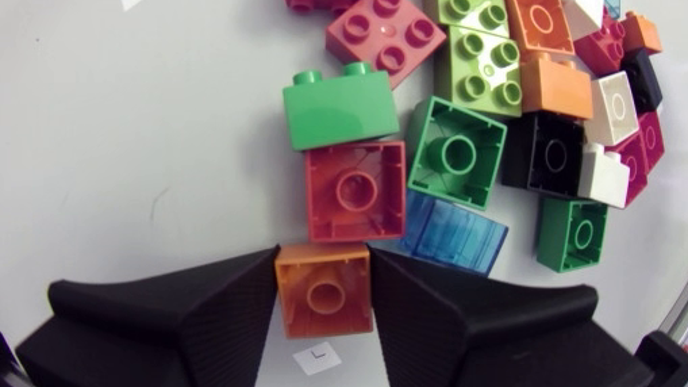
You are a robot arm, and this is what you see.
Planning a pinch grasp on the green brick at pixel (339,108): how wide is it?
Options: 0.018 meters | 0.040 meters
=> 0.018 meters
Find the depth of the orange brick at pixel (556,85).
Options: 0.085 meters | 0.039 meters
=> 0.085 meters
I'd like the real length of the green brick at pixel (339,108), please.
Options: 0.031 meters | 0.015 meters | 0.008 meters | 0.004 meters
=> 0.031 meters
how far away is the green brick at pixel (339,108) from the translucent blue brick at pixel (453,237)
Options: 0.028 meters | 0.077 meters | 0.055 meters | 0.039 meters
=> 0.055 meters
